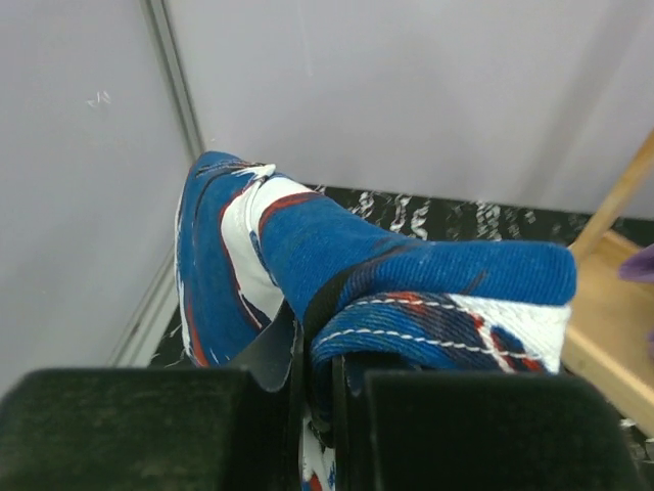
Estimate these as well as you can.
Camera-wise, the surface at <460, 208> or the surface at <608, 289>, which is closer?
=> the surface at <608, 289>
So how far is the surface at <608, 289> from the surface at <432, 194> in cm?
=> 34.3 centimetres
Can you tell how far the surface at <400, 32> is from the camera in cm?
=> 58.4 centimetres
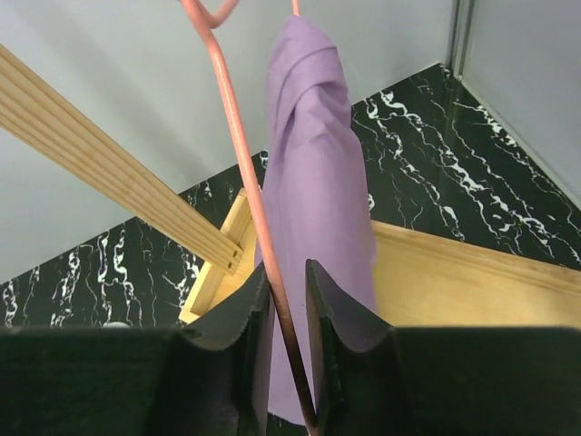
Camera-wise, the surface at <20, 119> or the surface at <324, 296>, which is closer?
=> the surface at <324, 296>
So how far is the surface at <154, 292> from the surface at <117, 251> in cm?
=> 13.9 centimetres
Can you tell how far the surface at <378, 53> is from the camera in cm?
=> 60.9 centimetres
